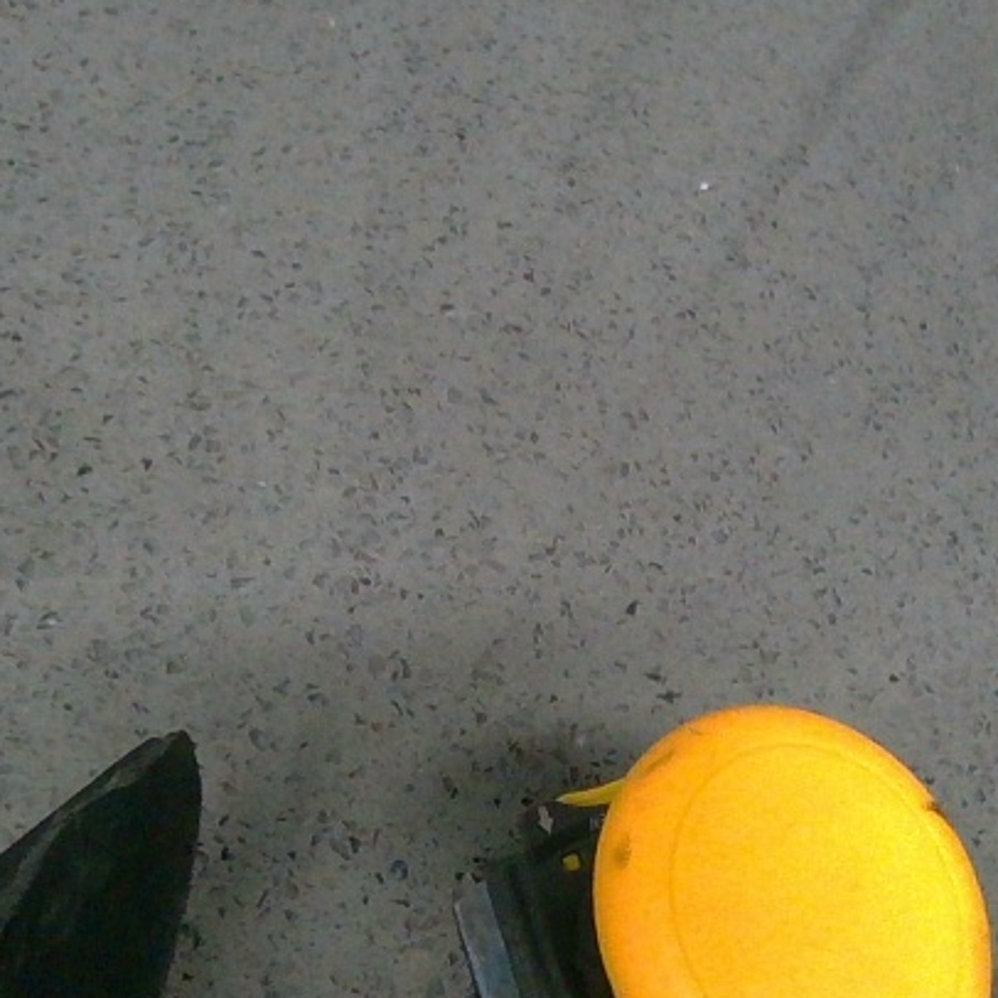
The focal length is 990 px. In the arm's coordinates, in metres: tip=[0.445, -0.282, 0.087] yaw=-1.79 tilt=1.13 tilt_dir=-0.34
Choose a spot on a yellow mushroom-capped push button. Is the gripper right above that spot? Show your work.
Yellow mushroom-capped push button: pixel (797, 918)
Spot straight below the gripper: (468, 874)
Error right in the image ≈ 0.013 m
Error up in the image ≈ -0.021 m
Image right, in the arm's axes = (cos(yaw), sin(yaw)) = (cos(-1.79), sin(-1.79)) = (-0.217, -0.976)
Image up, in the arm's axes = (-sin(yaw), cos(yaw)) = (0.976, -0.217)
Move = error right × image right + error up × image up = 0.013 × (-0.217, -0.976) + (-0.021) × (0.976, -0.217) = (-0.023, -0.008) m
New position = tip + move = (0.445, -0.282) + (-0.023, -0.008) = (0.422, -0.290) m
Distance to move = √((-0.023)² + (-0.008)²) = 0.024 m
Lined up (within 0.02 m)? 0.024 ≥ 0.02, so no
